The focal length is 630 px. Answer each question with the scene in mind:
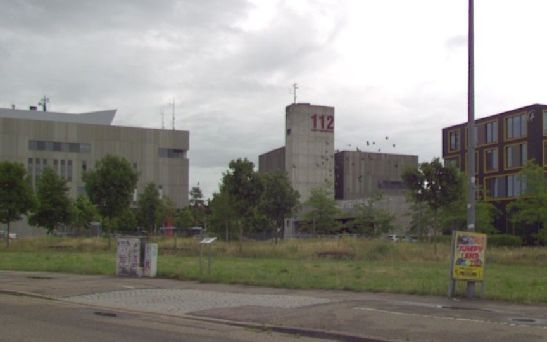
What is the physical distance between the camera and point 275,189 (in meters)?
52.9

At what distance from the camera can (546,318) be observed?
8837 millimetres

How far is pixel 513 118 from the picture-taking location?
73.1m

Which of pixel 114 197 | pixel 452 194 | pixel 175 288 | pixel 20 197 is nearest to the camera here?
pixel 175 288

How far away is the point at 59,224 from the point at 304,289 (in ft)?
204

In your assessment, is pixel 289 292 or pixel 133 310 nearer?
pixel 133 310

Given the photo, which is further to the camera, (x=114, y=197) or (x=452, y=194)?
(x=114, y=197)

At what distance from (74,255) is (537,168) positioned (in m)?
32.2

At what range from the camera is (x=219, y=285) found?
16024 millimetres

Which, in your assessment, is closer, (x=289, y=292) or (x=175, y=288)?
(x=289, y=292)

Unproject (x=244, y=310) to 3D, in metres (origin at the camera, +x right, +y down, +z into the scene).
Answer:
(-0.51, 2.41, 11.12)

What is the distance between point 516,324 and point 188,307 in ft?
20.5

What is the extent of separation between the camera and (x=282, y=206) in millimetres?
51704

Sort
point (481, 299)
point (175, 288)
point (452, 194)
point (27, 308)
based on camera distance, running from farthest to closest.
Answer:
point (452, 194), point (175, 288), point (27, 308), point (481, 299)

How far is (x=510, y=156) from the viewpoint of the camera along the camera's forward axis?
240 feet

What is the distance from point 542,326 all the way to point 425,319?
1.67 meters

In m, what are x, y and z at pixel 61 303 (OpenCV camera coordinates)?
(-4.41, 2.70, 13.37)

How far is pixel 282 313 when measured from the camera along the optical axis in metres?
10.2

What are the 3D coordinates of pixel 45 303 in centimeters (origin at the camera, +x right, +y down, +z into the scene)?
(-472, 270, 1330)

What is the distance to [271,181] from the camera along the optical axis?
2096 inches

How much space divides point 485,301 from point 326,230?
6132 cm

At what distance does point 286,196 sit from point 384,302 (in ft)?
131

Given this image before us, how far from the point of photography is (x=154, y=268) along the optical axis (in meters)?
17.8
